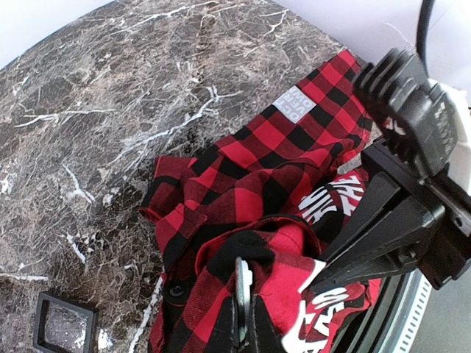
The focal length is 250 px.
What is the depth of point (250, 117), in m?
0.369
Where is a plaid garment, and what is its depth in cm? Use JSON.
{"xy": [257, 200], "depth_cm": 23.0}
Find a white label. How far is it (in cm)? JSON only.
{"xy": [293, 104], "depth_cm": 39.5}
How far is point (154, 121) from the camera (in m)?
0.330
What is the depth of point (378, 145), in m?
0.150
